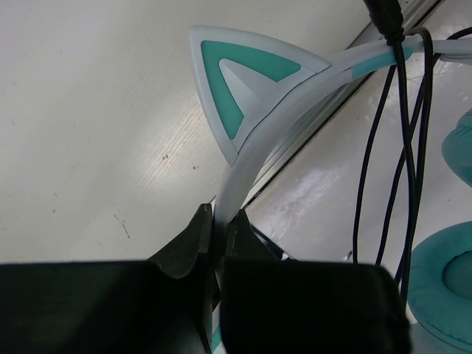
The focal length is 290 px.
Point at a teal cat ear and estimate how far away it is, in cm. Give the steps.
Pixel: (245, 70)
Edges: (192, 28), (273, 107)
Size in the image = √((273 − 192)² + (107 − 28)²) = 113 px
True size ≈ 4.0 cm
Distance from the camera = focal length × true size ÷ size in the image = 290 × 4.0 ÷ 113 = 10.3 cm
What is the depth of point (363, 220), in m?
0.379
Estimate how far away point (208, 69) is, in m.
0.104
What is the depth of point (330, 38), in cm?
32.7
